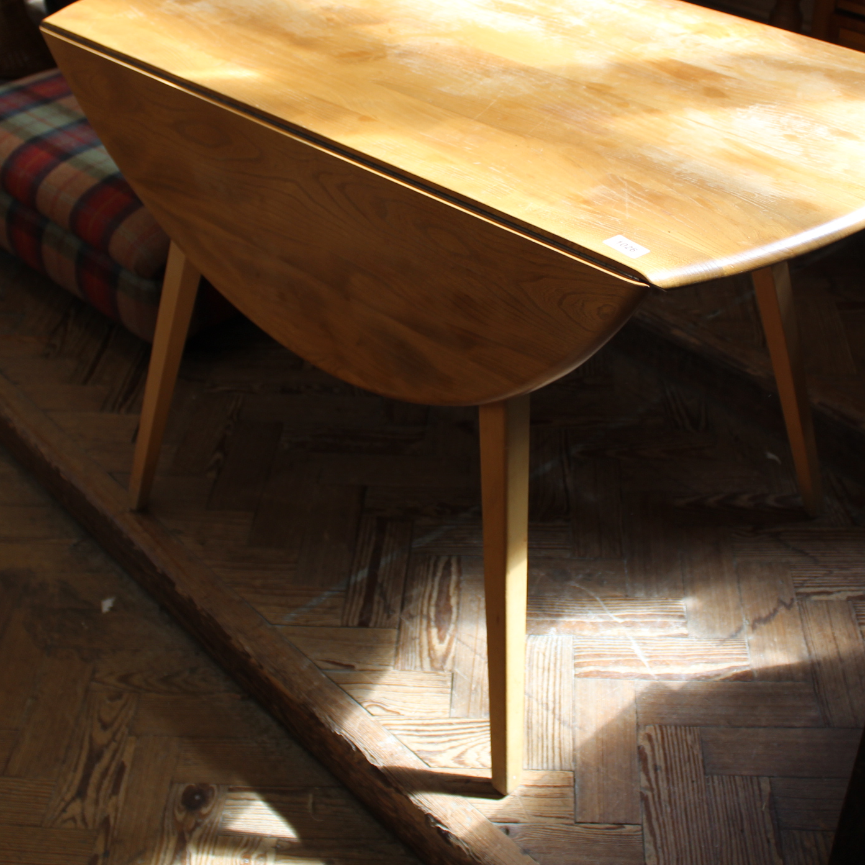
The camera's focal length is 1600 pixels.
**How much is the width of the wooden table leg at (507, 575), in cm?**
4.1cm

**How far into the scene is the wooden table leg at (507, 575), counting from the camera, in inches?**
73.7in

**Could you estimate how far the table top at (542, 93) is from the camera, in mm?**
1945mm

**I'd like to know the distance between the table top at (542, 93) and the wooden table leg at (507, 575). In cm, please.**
58.0cm

